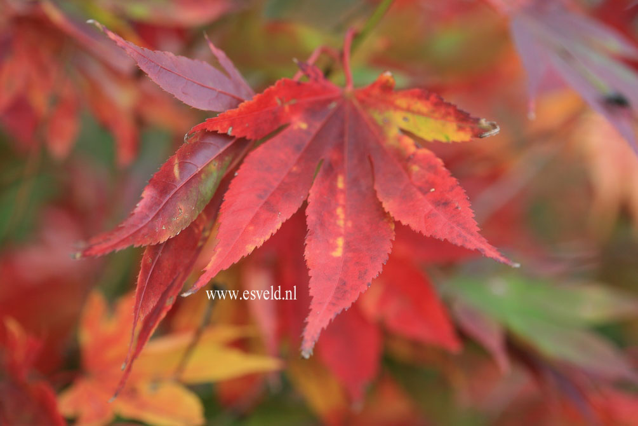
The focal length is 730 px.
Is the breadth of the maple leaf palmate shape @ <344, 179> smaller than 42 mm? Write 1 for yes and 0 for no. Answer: 0
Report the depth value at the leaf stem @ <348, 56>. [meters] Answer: 0.190
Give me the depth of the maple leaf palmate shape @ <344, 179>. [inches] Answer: 6.9
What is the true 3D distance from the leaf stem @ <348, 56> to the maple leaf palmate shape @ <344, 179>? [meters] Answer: 0.036
